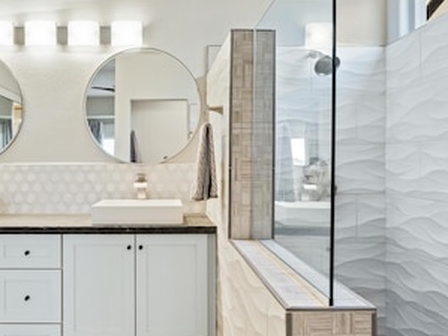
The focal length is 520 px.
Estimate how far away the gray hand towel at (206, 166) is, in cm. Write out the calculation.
Edges: (206, 122), (206, 200)
Physical size: about 39.2 cm
Size in pixels = 200 - 122 = 78 px
Distance from the camera = focal length * physical size / size in pixels = 520 * 39.2 / 78 = 261.3 cm
